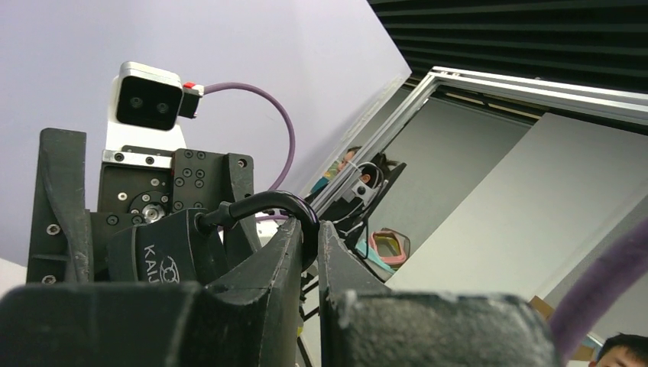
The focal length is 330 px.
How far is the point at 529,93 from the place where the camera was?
619mm

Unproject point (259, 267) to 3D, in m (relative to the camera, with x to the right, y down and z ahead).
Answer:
(-0.017, 0.021, 0.088)

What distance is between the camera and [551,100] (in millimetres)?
593

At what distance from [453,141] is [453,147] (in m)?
0.084

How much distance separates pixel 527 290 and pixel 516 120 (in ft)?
5.483

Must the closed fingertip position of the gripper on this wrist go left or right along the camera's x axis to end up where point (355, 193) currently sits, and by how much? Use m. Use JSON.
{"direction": "right", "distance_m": 0.093}

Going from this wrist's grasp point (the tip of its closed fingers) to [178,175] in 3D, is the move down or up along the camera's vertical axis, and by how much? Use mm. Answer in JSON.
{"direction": "up", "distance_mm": 26}

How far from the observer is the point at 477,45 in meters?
2.924

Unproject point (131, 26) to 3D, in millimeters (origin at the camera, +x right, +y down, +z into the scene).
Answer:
(-365, -308, 624)

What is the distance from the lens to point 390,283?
2681mm

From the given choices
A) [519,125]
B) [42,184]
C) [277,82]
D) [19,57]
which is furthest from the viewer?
[519,125]

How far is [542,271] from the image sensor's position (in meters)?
2.154

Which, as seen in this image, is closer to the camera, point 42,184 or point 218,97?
point 42,184

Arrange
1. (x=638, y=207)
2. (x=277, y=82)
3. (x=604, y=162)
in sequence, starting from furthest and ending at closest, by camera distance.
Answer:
1. (x=604, y=162)
2. (x=638, y=207)
3. (x=277, y=82)

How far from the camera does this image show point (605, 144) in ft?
7.960

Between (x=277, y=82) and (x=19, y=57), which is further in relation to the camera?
(x=277, y=82)

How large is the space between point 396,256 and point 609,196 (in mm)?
1545

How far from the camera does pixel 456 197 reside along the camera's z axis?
2890 mm

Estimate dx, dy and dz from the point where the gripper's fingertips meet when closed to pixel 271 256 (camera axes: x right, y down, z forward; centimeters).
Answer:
(-1.0, 0.3, -5.3)

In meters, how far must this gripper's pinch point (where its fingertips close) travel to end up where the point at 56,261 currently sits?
0.159

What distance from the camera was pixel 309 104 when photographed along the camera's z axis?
2.792ft

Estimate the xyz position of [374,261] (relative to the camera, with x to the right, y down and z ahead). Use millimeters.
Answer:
(456, 644, 2874)

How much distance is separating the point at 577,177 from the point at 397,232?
141.6cm

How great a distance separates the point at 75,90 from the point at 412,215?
276.5 centimetres

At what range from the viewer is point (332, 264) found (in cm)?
9.0

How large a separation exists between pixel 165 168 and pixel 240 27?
0.567 m

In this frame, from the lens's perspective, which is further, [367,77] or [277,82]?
[367,77]
